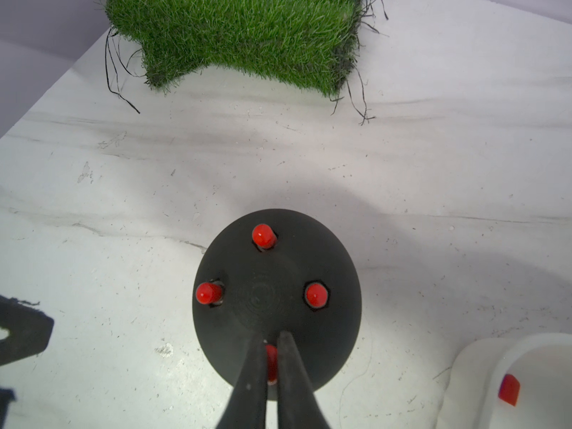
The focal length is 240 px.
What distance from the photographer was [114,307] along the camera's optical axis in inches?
9.79

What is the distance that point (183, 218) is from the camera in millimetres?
271

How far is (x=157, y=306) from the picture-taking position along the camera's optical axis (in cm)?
24.5

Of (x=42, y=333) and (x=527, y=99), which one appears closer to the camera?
(x=42, y=333)

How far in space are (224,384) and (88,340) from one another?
15.4 cm

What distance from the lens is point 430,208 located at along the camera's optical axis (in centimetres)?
25.0

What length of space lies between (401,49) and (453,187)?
0.580 ft

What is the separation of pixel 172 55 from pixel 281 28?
0.173 m

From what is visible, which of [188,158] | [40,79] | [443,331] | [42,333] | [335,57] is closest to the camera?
[42,333]

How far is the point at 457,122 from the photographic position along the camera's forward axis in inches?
10.79

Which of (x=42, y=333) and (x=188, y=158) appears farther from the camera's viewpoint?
(x=188, y=158)

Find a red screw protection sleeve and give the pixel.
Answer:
(272, 362)

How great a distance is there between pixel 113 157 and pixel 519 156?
0.466 metres

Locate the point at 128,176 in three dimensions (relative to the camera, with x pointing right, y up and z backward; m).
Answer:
(-0.203, 0.046, -0.294)

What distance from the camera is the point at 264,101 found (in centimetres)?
30.6

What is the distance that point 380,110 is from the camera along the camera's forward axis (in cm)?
28.7

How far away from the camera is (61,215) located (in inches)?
11.30

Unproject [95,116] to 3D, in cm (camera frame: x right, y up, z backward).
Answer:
(-27.7, 13.3, -32.8)
